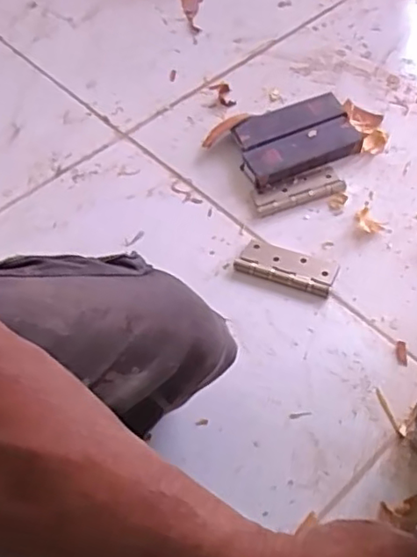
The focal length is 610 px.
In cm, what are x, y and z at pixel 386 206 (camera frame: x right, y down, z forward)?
(20.0, -8.1, 66.3)

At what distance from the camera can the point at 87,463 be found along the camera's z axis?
0.288 meters

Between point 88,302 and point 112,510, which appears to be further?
point 88,302

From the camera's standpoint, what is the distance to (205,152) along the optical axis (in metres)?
0.767

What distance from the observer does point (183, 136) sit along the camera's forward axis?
0.795 metres

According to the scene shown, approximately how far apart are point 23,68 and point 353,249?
23.40 inches

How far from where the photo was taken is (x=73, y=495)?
284 millimetres

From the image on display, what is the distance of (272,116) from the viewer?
29.42 inches

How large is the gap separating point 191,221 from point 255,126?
0.479 ft

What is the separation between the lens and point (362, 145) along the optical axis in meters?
0.719

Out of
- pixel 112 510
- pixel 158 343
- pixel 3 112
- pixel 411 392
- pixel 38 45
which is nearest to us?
pixel 112 510

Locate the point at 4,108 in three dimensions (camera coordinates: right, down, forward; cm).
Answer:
(-27.8, -23.7, 88.7)

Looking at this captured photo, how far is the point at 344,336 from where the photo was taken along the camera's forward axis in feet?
1.877

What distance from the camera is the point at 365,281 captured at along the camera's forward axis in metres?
0.608

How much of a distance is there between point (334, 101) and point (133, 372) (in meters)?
0.471

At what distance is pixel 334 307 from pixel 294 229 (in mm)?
112

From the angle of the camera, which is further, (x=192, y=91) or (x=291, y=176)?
(x=192, y=91)

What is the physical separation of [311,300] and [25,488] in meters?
0.373

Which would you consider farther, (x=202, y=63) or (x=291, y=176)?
(x=202, y=63)

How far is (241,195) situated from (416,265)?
0.219 m

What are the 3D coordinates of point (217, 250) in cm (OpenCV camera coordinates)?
(1.1, -3.0, 66.7)

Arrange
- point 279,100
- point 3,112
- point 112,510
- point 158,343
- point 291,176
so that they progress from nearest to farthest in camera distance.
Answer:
point 112,510, point 158,343, point 291,176, point 279,100, point 3,112

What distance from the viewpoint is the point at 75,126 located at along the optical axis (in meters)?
0.835
